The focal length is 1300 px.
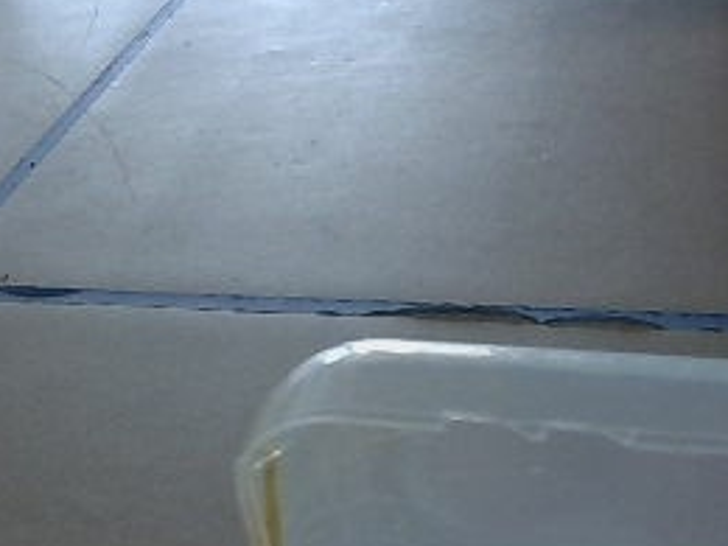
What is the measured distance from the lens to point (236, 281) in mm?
512

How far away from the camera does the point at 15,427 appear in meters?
0.441

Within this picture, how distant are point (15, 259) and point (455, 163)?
0.642 feet

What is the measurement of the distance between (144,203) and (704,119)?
0.252 meters

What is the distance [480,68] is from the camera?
2.201 feet

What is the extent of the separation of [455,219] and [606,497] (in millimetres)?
311

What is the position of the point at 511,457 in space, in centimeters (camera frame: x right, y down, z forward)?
(2.5, 3.2, 22.8)

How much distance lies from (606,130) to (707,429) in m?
0.389

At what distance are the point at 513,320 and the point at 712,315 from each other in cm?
6.8

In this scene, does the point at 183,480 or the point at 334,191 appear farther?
the point at 334,191

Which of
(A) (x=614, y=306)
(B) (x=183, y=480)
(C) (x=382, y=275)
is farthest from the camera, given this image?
(C) (x=382, y=275)

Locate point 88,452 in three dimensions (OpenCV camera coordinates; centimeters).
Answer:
(-9.2, 6.0, 42.6)

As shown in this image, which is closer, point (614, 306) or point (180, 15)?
point (614, 306)

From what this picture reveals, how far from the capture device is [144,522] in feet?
1.292

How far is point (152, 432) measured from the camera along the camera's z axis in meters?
0.432

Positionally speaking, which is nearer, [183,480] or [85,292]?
[183,480]

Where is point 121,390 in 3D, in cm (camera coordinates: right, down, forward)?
(-8.6, 4.2, 45.5)

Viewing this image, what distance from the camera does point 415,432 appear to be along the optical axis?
8.64 inches

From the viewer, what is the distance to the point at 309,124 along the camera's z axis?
634 mm

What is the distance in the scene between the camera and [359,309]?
486 millimetres

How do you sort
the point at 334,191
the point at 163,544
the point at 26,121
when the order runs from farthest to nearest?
the point at 26,121 > the point at 334,191 > the point at 163,544

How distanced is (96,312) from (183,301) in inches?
1.34

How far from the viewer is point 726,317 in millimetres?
460
